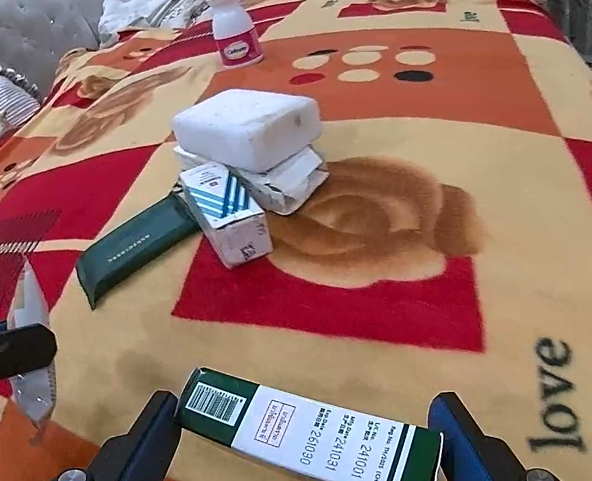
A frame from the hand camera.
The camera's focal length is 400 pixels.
Does the camera see the surface at (225, 120) at a greater distance than the surface at (273, 332)? (yes/no) Yes
How much distance separates the camera from the surface at (151, 467)? Reply in plain English. From the viewpoint of this photo, the surface at (151, 467) is 80mm away.
Given the surface at (2, 374) and the surface at (163, 23), return the one closer to the camera. Reply in plain English. From the camera's viewpoint, the closer of the surface at (2, 374) and the surface at (163, 23) is the surface at (2, 374).
Give the depth of the surface at (415, 105) relative to the camera. Reply in plain English. Measured from the camera, the surface at (415, 105) is 299mm away.
How much distance separates the camera from the surface at (515, 158)? Reply in plain English. The distance from the camera to the surface at (515, 158) is 232mm.
Can you measure the surface at (415, 105) to the surface at (2, 374)? Reply in plain English. The surface at (415, 105) and the surface at (2, 374) sit about 317mm from each other.
How far does the surface at (151, 467) sit from the surface at (163, 23)? Reply in plain English. As the crow flies, the surface at (163, 23) to the surface at (151, 467) is 1612mm.
